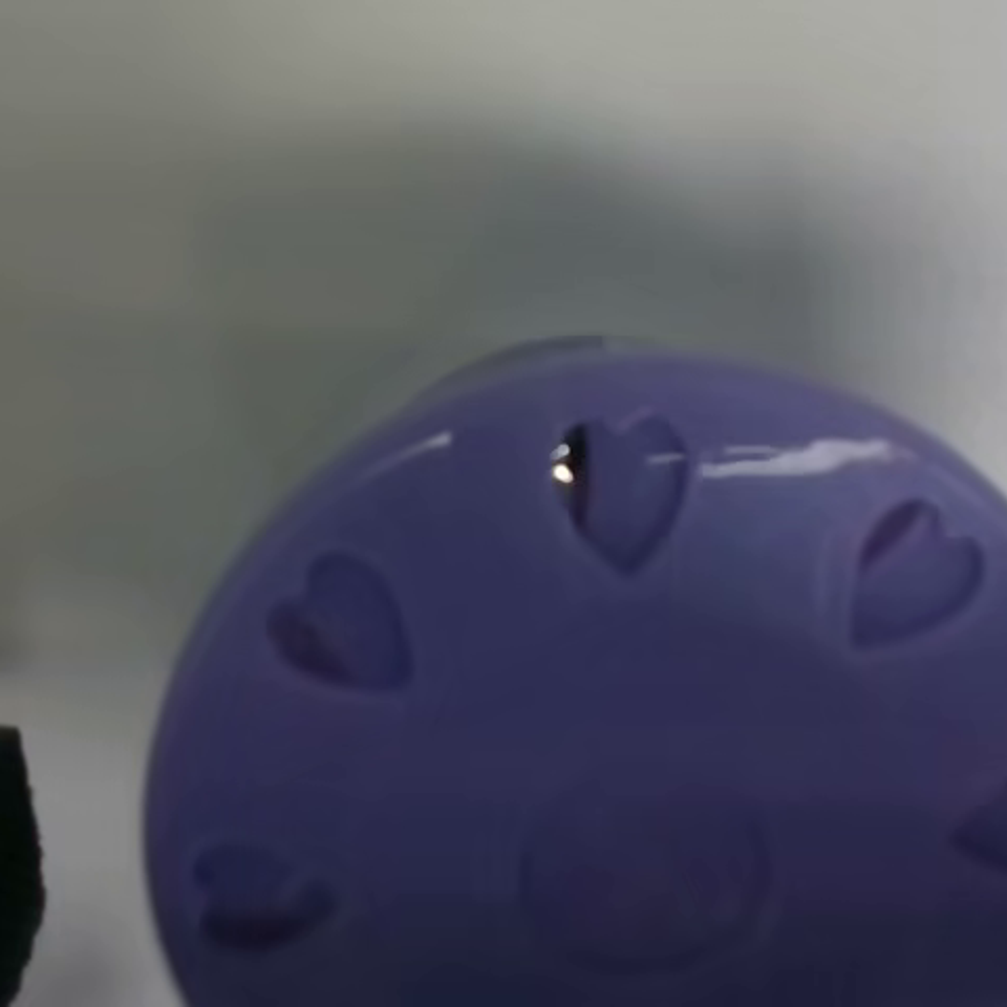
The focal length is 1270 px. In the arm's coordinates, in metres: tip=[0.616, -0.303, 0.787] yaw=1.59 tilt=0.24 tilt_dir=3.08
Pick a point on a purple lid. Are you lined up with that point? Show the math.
Purple lid: at (640, 714)
Spot straight below the gripper: (565, 822)
Error right in the image ≈ 0.003 m
Error up in the image ≈ 0.020 m
Image right, in the arm's axes = (cos(yaw), sin(yaw)) = (cos(1.59), sin(1.59)) = (-0.019, 1.000)
Image up, in the arm's axes = (-sin(yaw), cos(yaw)) = (-1.000, -0.019)
Move = error right × image right + error up × image up = 0.003 × (-0.019, 1.000) + 0.020 × (-1.000, -0.019) = (-0.020, 0.003) m
New position = tip + move = (0.616, -0.303) + (-0.020, 0.003) = (0.596, -0.300) m
Length of the move = √((-0.020)² + 0.003²) = 0.02022 m
Lined up (within 0.02 m)? 0.02022 ≥ 0.02, so no
